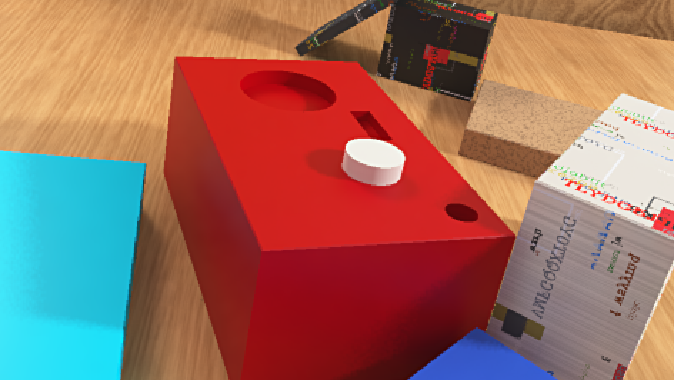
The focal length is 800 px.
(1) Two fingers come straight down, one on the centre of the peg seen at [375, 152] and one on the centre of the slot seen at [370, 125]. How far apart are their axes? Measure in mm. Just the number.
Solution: 44
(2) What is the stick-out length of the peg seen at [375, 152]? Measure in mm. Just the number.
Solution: 8
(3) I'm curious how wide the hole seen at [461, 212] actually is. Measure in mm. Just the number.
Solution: 14
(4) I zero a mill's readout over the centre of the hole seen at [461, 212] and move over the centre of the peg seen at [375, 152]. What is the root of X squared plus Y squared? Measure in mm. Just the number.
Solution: 43
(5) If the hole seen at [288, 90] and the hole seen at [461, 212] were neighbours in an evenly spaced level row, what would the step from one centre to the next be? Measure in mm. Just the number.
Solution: 120
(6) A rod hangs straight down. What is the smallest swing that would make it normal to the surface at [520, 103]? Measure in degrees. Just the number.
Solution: 0
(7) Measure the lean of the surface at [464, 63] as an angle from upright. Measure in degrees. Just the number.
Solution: 0
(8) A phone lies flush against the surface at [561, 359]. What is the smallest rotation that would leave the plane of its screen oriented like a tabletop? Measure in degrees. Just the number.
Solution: 90
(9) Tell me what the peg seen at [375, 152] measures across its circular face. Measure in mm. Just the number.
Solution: 25
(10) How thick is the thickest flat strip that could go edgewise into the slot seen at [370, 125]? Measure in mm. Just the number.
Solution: 11
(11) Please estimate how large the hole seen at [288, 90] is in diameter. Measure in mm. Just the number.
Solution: 49
